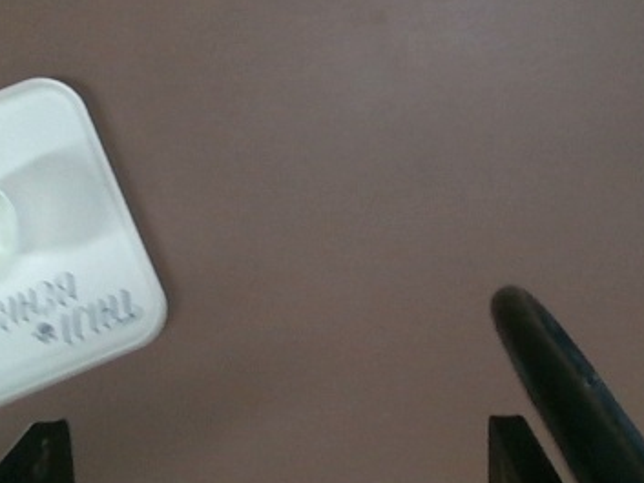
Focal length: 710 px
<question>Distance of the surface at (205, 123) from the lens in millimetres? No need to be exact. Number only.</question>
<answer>556</answer>
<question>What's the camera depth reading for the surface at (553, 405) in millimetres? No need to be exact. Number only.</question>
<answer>129</answer>
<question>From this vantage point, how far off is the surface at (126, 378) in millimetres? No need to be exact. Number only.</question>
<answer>574</answer>
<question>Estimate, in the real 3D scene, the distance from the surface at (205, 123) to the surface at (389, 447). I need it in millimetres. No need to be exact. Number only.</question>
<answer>304</answer>
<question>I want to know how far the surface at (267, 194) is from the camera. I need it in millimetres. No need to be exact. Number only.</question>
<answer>567</answer>
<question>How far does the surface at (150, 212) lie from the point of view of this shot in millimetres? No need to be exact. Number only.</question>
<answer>561</answer>
